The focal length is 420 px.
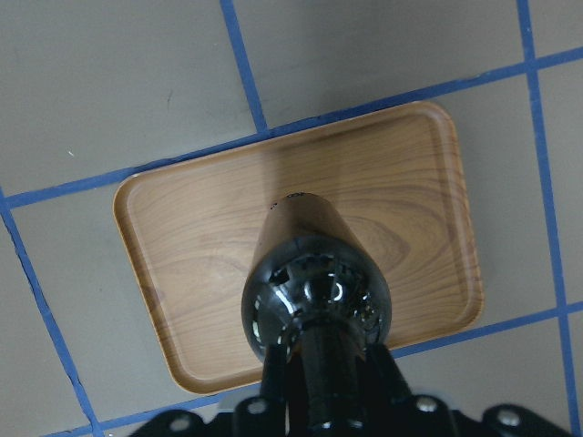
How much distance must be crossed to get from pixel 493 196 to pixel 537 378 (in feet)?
0.669

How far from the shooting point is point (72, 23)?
35.0cm

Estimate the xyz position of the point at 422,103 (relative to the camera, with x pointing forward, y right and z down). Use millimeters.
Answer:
(372, 113, -103)

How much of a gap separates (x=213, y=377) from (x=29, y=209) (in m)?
0.233

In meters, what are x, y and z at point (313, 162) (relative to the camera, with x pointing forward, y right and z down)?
(0.380, 0.018, -0.052)

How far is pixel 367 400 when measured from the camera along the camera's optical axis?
0.419 feet

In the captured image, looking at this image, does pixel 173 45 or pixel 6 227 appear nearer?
pixel 173 45

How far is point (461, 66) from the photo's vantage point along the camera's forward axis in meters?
0.369

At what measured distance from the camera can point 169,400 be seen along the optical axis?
0.425 m

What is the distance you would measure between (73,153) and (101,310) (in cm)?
14.9

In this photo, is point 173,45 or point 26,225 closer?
point 173,45

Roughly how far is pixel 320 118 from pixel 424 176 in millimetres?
109

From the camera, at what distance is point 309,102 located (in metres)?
0.371

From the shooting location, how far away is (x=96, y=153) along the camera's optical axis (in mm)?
372

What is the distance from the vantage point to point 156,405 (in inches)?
16.78

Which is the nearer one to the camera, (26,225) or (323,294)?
(323,294)

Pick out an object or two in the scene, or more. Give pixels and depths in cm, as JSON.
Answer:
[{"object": "bottle", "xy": [314, 283], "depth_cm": 18.9}]

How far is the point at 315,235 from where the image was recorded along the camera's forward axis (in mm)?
219
